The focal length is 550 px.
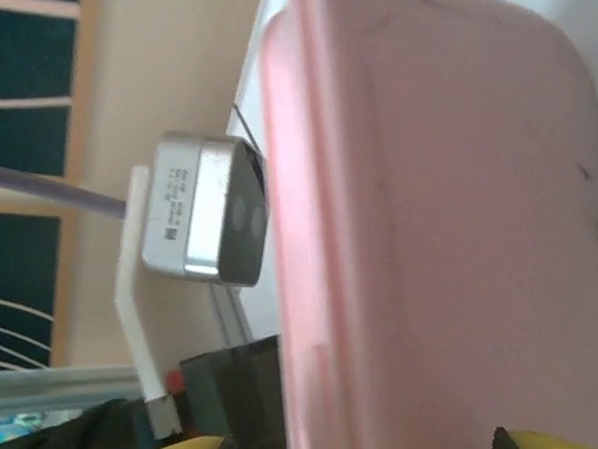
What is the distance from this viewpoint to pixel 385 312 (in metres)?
0.087

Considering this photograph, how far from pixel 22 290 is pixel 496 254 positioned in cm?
53.8

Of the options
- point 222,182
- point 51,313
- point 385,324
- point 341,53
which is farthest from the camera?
point 51,313

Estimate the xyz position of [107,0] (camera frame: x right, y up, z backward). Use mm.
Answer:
(-134, 157, -410)

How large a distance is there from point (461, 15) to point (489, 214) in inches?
2.03

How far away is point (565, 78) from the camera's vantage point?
0.142m

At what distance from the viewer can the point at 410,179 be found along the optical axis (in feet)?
0.329

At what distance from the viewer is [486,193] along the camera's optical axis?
0.107m

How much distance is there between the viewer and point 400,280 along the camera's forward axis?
0.299ft

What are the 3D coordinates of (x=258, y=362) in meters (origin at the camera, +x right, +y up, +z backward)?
(-0.010, -0.034, -0.133)

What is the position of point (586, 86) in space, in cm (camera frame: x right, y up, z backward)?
(7.9, 3.8, -14.6)

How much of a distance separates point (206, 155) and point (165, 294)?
0.038 m

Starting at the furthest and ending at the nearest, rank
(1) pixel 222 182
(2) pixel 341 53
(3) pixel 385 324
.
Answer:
1. (1) pixel 222 182
2. (2) pixel 341 53
3. (3) pixel 385 324

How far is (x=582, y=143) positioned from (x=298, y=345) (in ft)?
0.309

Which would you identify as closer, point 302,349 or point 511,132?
point 302,349

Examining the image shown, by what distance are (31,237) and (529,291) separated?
50.3 cm

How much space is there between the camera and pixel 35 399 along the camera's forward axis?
22.30 inches

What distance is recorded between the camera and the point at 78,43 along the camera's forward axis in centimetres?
42.5

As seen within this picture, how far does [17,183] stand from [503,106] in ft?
0.580

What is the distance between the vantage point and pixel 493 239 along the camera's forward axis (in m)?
0.103

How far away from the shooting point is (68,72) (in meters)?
0.435

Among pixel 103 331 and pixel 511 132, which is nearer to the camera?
pixel 511 132

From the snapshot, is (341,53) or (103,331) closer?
(341,53)
